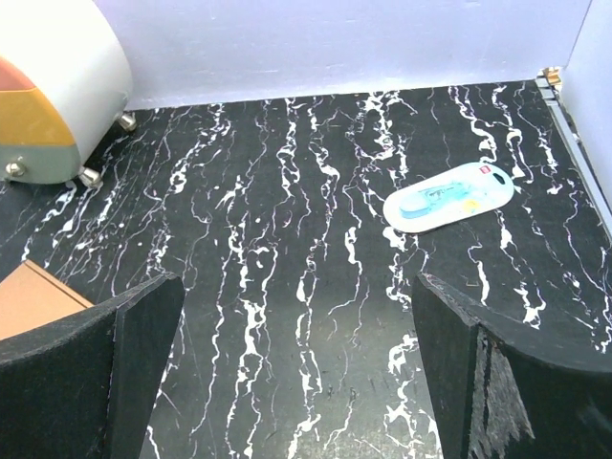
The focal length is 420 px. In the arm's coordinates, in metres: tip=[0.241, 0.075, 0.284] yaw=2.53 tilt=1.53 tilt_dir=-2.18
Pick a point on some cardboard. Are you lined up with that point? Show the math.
Cardboard: at (32, 300)
Going straight down, the gripper lands at: (346, 441)
Gap right in the picture ≈ -0.313 m
Gap up in the picture ≈ 0.130 m
Picture right, in the arm's axes = (cos(yaw), sin(yaw)) = (cos(2.53), sin(2.53)) = (-0.819, 0.574)
Picture up, in the arm's axes = (-sin(yaw), cos(yaw)) = (-0.574, -0.819)
Move = gap right * picture right + gap up * picture up = -0.313 * (-0.819, 0.574) + 0.130 * (-0.574, -0.819) = (0.182, -0.286) m
New position = tip + move = (0.241, 0.075) + (0.182, -0.286) = (0.423, -0.211) m
Length of the move = sqrt(0.182^2 + (-0.286)^2) = 0.339 m
Lined up (within 0.02 m)? 0.339 >= 0.02, so no
